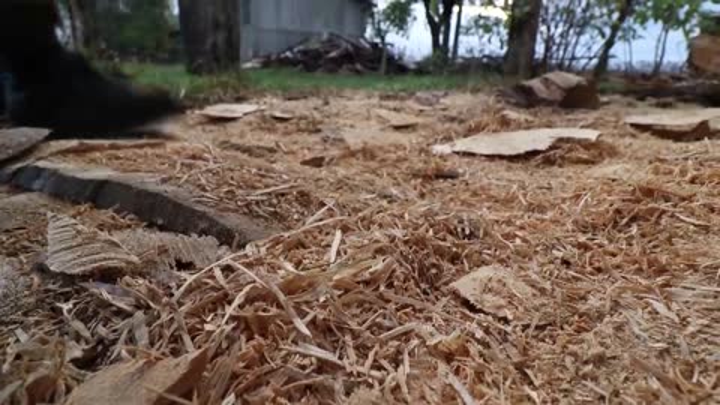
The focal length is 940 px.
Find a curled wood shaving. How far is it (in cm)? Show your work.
Position in the image: (171, 249)
Edges: (113, 236), (225, 255)
Apparent span = √((225 - 113)² + (255 - 236)²) = 114 px
True span ≈ 8.3 cm
Depth = focal length × true span / apparent span = 940 × 8.3 / 114 = 68.4 cm
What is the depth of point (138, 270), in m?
0.666
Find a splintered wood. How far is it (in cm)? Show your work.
Position in the image: (83, 249)
Edges: (48, 237), (137, 264)
Apparent span = √((137 - 48)² + (264 - 237)²) = 93 px
True span ≈ 6.6 cm
Depth = focal length × true span / apparent span = 940 × 6.6 / 93 = 66.7 cm
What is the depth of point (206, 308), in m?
0.641
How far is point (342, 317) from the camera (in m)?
0.642
